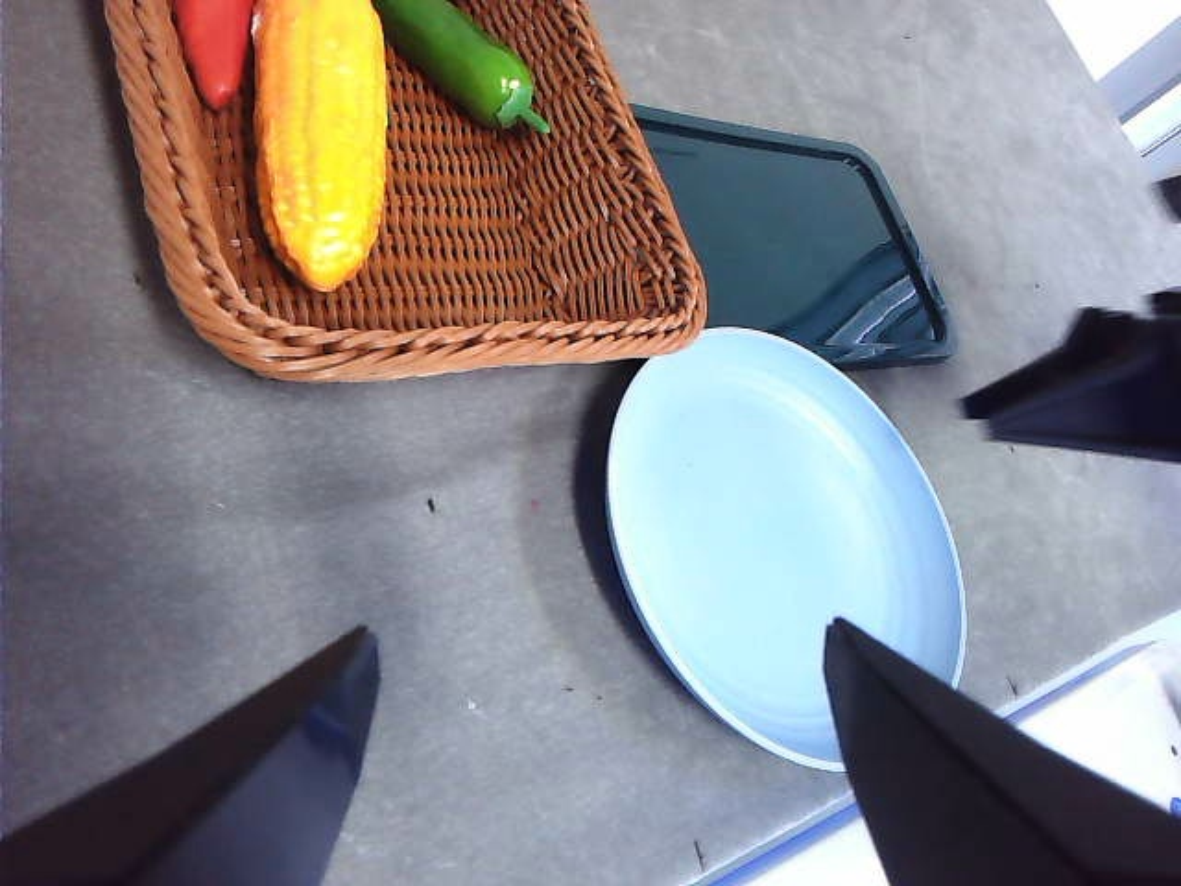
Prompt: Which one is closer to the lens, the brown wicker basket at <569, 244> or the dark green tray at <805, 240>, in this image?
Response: the brown wicker basket

